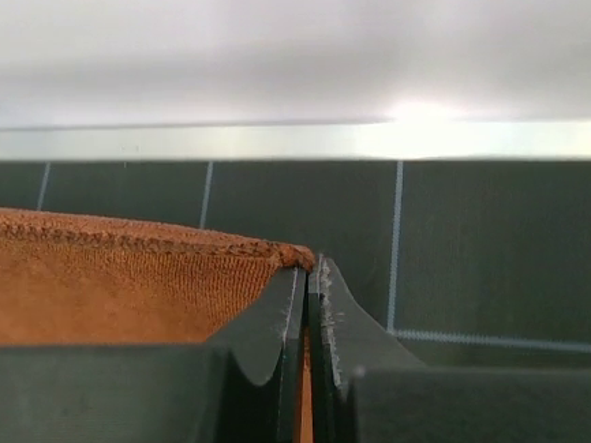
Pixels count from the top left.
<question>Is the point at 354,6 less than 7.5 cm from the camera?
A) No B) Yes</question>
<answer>A</answer>
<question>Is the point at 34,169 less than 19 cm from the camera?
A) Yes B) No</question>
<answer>B</answer>
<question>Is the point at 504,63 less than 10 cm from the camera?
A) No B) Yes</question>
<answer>A</answer>
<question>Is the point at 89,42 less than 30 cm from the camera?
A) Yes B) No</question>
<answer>A</answer>
